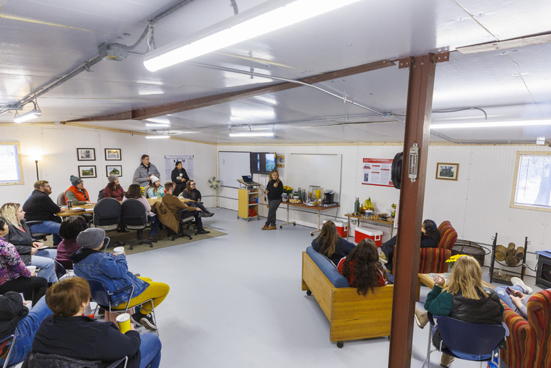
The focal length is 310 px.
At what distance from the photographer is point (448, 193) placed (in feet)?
20.1

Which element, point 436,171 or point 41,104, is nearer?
point 41,104

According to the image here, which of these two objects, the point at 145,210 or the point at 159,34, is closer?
the point at 159,34

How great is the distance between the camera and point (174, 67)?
2.85m

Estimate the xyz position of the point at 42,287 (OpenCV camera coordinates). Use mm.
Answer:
(-2470, 1123, 3506)

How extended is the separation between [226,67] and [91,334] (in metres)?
2.19

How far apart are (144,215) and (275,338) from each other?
4.12 metres

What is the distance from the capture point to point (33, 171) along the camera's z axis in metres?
8.22

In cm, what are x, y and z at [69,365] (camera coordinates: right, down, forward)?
(-105, 94, 164)

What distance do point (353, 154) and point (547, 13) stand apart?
625 centimetres

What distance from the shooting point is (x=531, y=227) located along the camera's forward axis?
5107mm

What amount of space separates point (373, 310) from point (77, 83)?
12.9ft

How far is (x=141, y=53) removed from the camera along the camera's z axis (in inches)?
92.2

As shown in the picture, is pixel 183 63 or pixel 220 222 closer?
pixel 183 63

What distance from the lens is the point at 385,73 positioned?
261cm

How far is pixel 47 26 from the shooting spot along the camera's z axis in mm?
1930

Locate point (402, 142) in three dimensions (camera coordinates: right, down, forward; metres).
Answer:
(2.80, -0.90, 6.77)

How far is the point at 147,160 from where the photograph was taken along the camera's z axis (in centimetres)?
885

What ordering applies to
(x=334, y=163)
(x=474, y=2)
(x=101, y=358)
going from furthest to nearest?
(x=334, y=163)
(x=101, y=358)
(x=474, y=2)

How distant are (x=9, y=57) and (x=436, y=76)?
3.24 m

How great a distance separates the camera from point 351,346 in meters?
3.16

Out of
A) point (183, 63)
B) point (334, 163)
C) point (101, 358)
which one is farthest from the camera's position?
point (334, 163)

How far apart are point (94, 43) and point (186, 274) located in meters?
3.68
